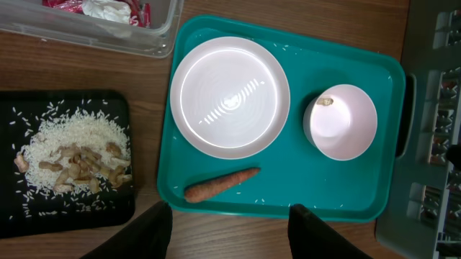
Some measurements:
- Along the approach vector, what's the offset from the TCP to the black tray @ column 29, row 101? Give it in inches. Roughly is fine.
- About 9 inches, forward only.
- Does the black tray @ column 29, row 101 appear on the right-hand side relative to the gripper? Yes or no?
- no
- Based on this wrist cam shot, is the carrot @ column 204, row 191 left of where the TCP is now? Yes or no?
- yes
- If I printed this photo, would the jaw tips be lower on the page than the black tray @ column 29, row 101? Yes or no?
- Yes.
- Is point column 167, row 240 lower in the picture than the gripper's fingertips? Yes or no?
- Yes.
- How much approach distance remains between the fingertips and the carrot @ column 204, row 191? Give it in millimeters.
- Looks like 209 millimeters.
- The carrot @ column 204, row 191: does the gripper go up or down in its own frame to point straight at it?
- It's down in the gripper's frame.
